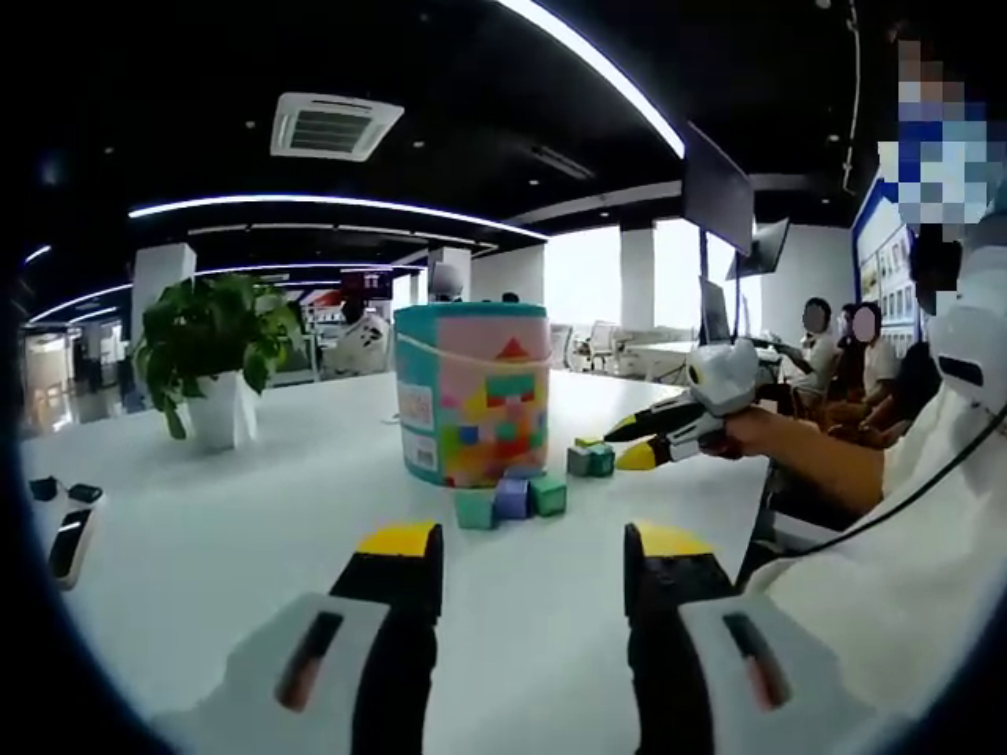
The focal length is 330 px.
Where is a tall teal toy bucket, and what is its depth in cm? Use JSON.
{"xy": [469, 360], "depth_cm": 33.0}
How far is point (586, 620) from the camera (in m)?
0.173
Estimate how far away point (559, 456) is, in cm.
44.8
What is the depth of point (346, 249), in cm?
564.7
